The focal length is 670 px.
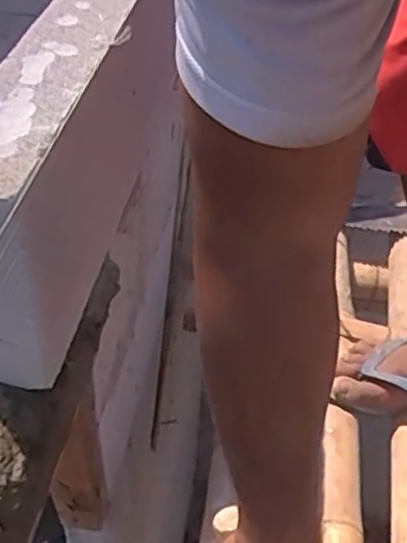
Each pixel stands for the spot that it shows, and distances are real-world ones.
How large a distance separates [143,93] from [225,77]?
44.1cm

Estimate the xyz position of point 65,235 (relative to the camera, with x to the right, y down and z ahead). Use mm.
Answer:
(-105, -27, 509)

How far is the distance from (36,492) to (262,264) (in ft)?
0.940

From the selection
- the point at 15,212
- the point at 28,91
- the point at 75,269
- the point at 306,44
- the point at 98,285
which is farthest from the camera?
the point at 98,285

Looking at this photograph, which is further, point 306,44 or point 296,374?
point 296,374

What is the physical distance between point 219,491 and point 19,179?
52.3 centimetres

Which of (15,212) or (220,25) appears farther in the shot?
(15,212)

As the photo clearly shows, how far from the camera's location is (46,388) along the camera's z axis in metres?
0.535

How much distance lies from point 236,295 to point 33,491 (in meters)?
0.259

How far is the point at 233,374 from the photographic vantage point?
0.404 meters

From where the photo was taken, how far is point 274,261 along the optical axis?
0.365 m

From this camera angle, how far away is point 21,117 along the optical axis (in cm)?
47.2

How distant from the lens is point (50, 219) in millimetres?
467

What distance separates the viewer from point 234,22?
27.7 cm

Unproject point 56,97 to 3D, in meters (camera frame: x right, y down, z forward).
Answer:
(-0.109, -0.129, 0.497)

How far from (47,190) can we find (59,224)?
49mm

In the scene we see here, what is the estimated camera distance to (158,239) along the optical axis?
1004 millimetres

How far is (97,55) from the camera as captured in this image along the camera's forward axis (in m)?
0.547

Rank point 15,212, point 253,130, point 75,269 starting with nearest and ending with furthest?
point 253,130 < point 15,212 < point 75,269

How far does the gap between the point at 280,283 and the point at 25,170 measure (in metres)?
0.177

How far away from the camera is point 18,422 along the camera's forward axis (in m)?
0.507

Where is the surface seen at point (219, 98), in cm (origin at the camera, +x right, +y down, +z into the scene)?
(0.7, -7.9, 30.9)
